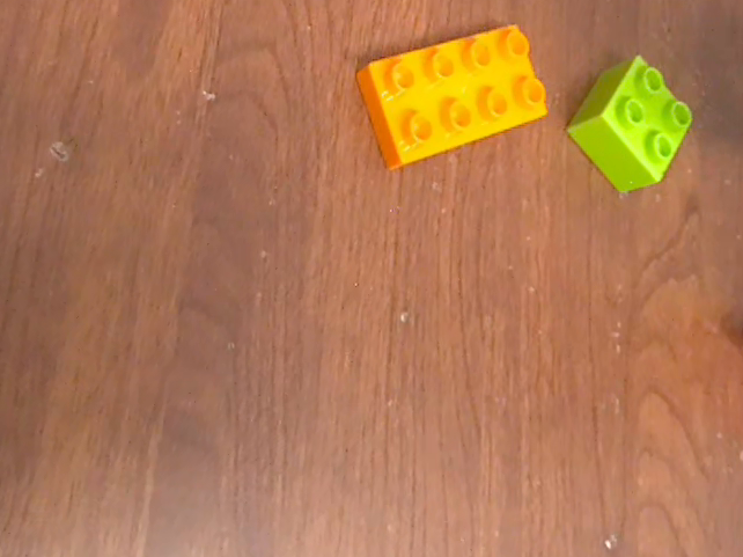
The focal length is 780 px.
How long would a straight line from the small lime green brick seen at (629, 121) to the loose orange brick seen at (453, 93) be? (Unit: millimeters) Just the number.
66
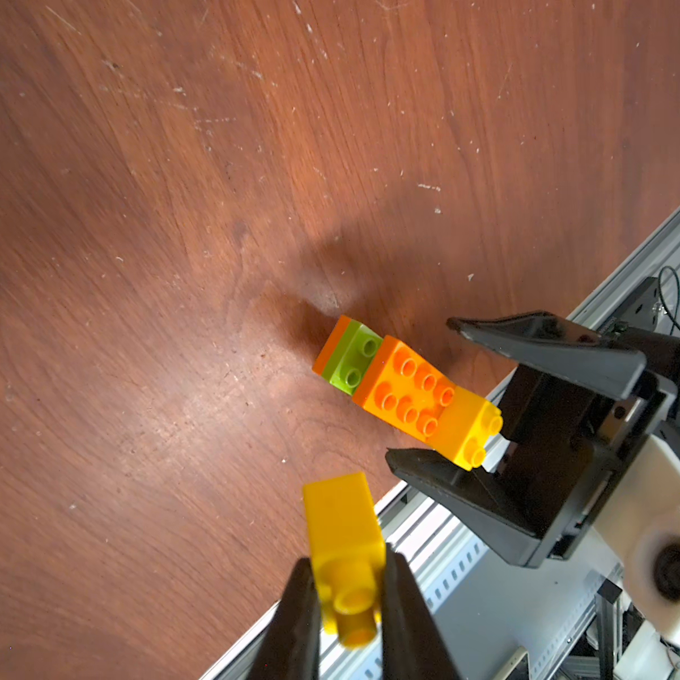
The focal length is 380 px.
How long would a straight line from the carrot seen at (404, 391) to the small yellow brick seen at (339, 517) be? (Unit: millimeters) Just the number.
104
